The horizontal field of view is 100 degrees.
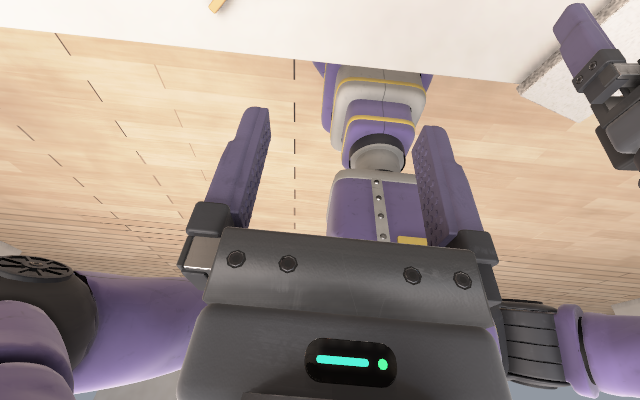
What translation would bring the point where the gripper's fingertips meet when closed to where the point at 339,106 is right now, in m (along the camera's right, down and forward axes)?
(0.033, -0.178, 0.478)

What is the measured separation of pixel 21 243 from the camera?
3.164 meters

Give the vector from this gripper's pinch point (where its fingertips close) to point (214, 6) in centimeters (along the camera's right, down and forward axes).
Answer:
(-13.7, -19.7, 19.3)

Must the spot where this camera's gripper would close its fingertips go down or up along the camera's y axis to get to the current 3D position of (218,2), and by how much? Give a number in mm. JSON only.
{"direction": "up", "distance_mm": 199}

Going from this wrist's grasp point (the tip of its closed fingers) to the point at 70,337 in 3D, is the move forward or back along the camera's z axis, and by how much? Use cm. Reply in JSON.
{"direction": "forward", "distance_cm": 2.0}

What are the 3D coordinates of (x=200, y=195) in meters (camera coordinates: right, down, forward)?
(-0.917, -0.035, 2.057)

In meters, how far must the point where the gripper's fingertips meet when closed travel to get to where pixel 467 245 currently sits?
0.072

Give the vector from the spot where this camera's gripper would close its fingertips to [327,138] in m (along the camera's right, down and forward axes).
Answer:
(0.030, -0.310, 1.369)

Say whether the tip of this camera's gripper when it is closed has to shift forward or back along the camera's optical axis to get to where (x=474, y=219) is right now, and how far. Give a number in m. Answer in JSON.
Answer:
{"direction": "back", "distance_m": 0.034}

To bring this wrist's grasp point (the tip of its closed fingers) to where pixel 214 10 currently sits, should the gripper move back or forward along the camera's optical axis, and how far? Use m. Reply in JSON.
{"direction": "forward", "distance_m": 0.196}

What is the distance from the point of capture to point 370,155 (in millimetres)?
535

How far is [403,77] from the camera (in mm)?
594

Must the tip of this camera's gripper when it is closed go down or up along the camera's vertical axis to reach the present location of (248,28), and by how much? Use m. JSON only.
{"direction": "up", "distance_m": 0.188}

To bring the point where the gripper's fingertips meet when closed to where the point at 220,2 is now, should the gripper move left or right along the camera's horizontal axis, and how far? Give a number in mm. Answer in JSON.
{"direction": "left", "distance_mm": 128}

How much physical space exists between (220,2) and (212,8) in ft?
0.044

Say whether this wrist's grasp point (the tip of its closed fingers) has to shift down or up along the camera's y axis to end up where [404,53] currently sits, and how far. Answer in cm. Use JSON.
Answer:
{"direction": "up", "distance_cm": 16.3}

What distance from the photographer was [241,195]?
9.1cm

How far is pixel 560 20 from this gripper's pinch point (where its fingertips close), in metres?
0.187
